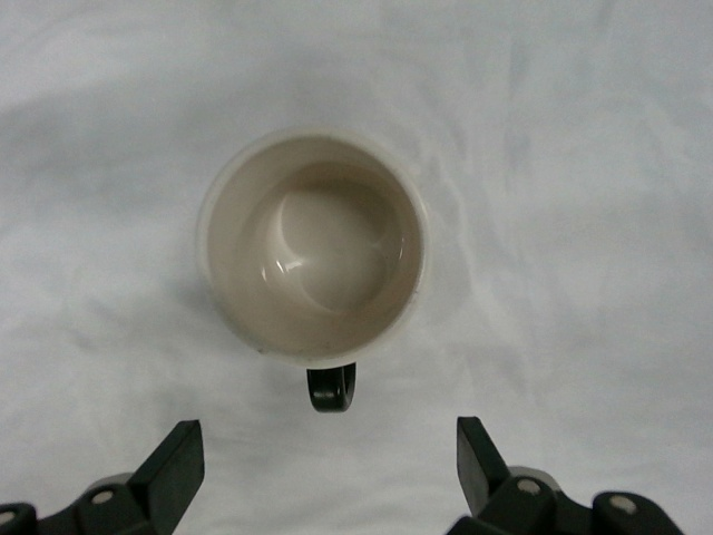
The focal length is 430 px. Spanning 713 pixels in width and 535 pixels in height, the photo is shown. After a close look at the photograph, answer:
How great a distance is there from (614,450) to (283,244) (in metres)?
0.220

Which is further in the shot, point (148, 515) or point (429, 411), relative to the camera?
point (429, 411)

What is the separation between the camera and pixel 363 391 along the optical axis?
24.7cm

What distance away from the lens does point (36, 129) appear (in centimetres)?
24.6

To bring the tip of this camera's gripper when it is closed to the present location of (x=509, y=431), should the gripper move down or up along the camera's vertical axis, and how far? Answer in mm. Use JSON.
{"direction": "down", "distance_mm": 33}

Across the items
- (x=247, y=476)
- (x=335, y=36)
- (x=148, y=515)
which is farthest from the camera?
(x=247, y=476)

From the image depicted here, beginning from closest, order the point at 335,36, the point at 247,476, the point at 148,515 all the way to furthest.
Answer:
the point at 148,515 < the point at 335,36 < the point at 247,476

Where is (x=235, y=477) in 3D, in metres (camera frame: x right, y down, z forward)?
(-0.077, 0.129, 0.266)

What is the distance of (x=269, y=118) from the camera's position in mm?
235

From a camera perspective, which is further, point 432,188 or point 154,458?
point 432,188

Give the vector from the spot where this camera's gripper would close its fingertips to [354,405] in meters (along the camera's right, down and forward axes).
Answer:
(0.008, 0.019, 0.085)

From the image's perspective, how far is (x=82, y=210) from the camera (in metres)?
0.251

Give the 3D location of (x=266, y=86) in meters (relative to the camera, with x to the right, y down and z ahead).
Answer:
(-0.050, -0.099, 0.233)

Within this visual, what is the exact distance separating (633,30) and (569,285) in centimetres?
13.7

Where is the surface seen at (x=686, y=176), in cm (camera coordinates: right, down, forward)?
(17.6, -5.0, 22.9)

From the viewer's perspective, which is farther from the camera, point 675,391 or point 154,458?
point 675,391

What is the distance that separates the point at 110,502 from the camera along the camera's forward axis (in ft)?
0.333

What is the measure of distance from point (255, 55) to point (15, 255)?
0.185 metres

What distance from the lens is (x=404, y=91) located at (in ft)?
0.753

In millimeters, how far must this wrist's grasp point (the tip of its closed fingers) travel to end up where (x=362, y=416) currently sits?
91

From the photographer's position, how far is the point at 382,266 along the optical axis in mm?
235

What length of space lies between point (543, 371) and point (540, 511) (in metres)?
0.159

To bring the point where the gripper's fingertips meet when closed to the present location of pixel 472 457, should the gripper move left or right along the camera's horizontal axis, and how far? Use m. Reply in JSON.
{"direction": "right", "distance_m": 0.044}

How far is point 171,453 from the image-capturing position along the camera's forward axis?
125mm

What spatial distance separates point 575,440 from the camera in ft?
0.799

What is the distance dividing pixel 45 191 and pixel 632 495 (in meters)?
0.305

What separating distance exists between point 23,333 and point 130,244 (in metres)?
0.090
